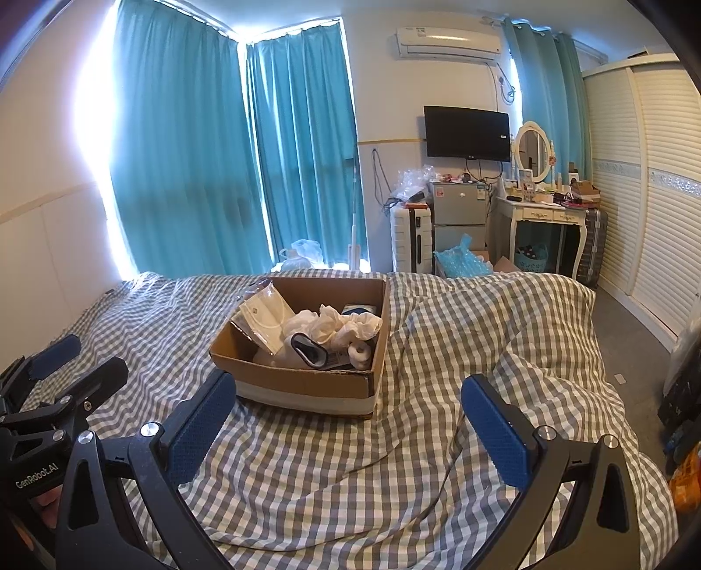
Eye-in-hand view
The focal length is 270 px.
The range from the camera to the open cardboard box at <302, 386> is 0.30 metres.
Taking depth into account, the white dressing table at <547, 219> and the dark television at <467, 131> are 0.91 metres apart.
Taking the point at <167, 290> as the reference, the white dressing table at <547, 219> is farther away by 0.81 metres.
The small grey fridge at <457, 214> lies at a distance from the point at <287, 102> of about 1.71 metres.
The actual distance between the white suitcase at <409, 238> and the point at <459, 475> is close to 1.74 metres.
